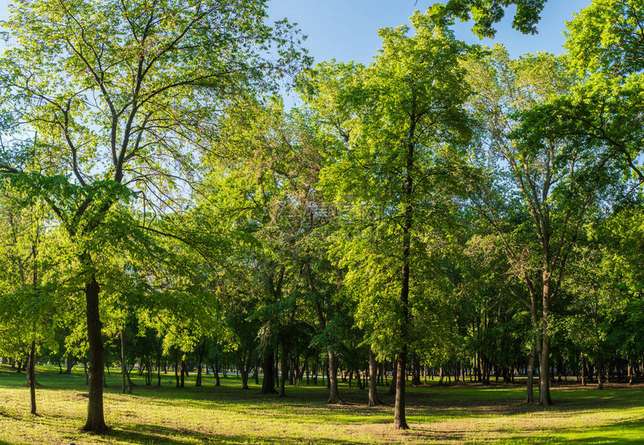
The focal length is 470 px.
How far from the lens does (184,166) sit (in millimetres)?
14820

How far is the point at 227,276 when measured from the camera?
14.4 m

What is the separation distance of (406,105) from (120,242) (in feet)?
33.4

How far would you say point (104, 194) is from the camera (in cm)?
1020

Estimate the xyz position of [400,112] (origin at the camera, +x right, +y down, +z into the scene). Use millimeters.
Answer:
(2685, -3776, 16062)

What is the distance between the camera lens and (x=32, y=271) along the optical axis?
55.4ft

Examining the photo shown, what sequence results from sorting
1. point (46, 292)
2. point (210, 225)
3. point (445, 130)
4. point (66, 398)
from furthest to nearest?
point (66, 398), point (445, 130), point (210, 225), point (46, 292)

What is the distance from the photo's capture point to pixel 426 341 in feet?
50.1

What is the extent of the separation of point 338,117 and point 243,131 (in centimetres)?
1191

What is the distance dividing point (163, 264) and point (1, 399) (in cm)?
1635

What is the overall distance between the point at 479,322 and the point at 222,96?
146 ft

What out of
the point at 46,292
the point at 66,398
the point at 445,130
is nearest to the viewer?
the point at 46,292

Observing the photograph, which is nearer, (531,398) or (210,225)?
(210,225)

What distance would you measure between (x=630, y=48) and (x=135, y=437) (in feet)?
61.6

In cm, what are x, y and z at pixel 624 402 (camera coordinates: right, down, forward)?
(1594, 950, 2464)

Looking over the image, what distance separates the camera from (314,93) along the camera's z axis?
1377 cm

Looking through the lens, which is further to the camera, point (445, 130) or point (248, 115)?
point (445, 130)

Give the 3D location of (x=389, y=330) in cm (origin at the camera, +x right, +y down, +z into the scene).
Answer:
(216, 350, 1509)

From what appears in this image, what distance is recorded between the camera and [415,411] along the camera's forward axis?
2339 centimetres

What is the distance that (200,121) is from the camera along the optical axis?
572 inches

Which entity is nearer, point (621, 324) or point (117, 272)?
point (117, 272)

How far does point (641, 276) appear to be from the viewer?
21.0 m

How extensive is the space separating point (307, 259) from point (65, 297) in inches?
626
